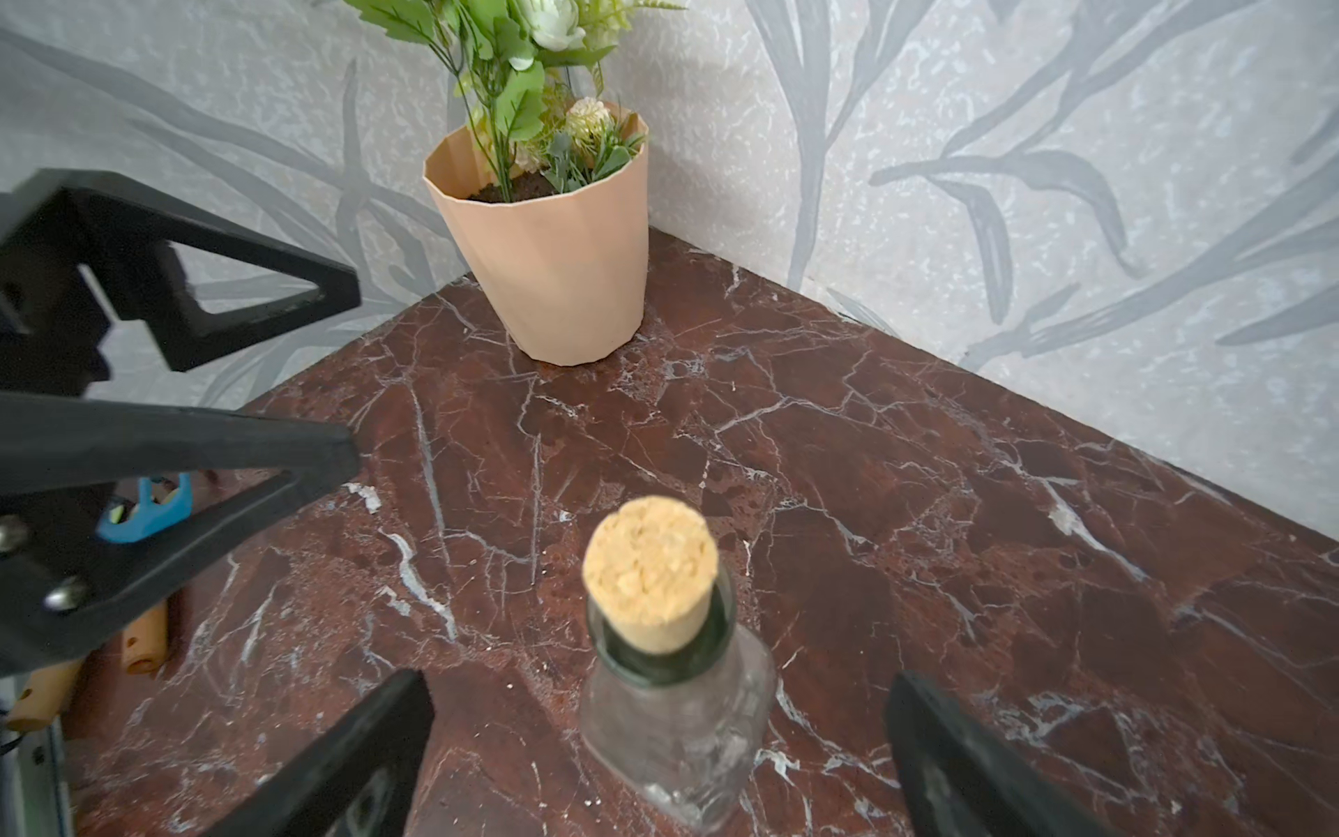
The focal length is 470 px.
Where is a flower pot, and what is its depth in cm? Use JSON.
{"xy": [555, 254], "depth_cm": 38.9}
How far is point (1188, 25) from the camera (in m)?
0.280
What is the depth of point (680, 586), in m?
0.077
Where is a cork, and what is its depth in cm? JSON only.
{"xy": [648, 570], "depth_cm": 7.9}
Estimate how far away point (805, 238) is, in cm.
53.4
